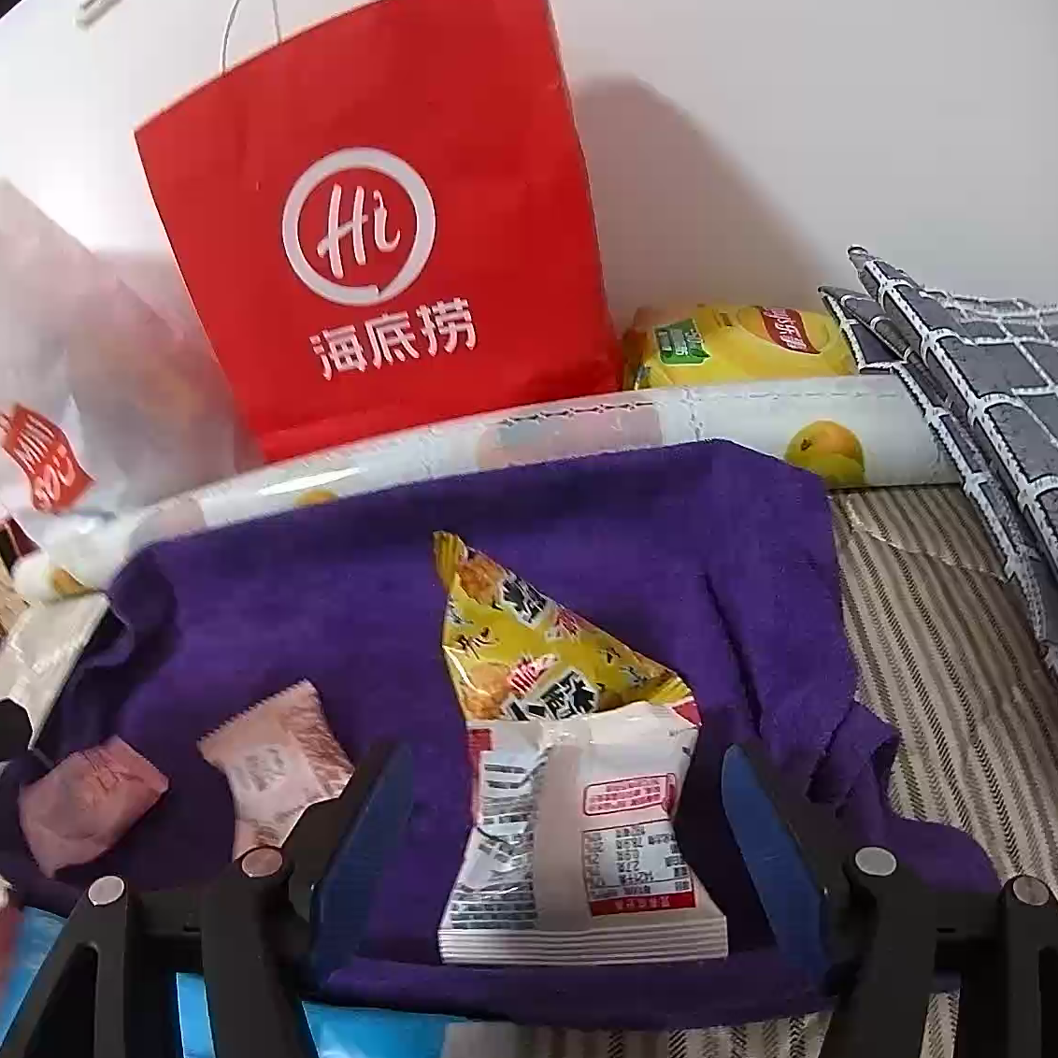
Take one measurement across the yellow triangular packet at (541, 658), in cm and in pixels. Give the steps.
Real size: about 3.8 cm
Opposite edges: (502, 721), (571, 612)
Size in the image = sqrt((571 - 502)^2 + (721 - 612)^2) = 129 px
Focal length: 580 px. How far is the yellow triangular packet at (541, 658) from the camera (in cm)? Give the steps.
Depth = focal length * real size / size in the image = 580 * 3.8 / 129 = 17.1 cm
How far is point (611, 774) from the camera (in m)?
0.14
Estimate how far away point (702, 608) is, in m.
0.21
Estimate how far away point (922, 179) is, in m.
0.27
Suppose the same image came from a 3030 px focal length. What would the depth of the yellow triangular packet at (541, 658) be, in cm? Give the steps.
Depth = focal length * real size / size in the image = 3030 * 3.8 / 129 = 89.3 cm
